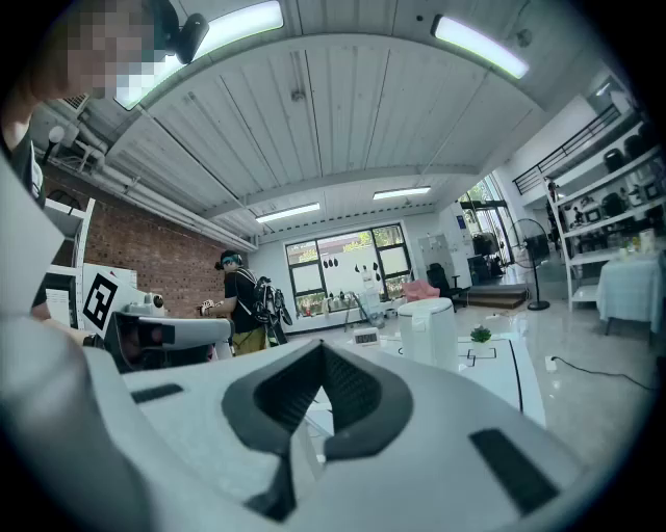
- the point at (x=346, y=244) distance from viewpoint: 4.42m
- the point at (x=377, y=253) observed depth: 4.35m
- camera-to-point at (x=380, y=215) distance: 4.18m
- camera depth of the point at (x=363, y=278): 3.85m
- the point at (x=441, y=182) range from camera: 2.88m
